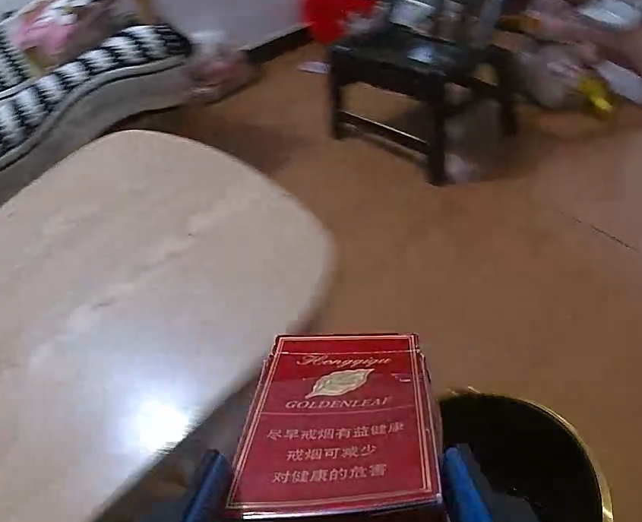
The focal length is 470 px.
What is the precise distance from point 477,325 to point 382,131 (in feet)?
2.010

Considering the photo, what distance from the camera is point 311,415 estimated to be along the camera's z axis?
12.6cm

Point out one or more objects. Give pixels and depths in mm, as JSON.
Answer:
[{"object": "dark side table", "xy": [411, 73], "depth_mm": 987}]

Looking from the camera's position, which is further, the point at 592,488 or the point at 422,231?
the point at 422,231

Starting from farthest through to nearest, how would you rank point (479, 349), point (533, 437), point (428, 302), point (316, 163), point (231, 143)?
point (231, 143) → point (316, 163) → point (428, 302) → point (479, 349) → point (533, 437)

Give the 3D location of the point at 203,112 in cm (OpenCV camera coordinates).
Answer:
(-46.0, -59.8, 175.2)

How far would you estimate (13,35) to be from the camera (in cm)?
112.2

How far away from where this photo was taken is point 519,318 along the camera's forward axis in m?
0.749

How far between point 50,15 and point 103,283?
112.4 cm

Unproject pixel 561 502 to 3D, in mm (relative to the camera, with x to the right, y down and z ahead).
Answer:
(242, 231, 374)

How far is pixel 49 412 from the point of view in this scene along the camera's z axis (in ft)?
0.844

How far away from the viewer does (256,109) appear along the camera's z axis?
1643 millimetres

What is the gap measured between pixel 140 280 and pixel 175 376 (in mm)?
103

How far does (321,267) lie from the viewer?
0.966 ft

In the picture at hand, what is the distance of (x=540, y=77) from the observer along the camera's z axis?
1.194 metres

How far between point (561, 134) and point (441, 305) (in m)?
0.734

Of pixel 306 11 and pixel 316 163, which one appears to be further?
pixel 306 11

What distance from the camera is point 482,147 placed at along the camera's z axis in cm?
116.4
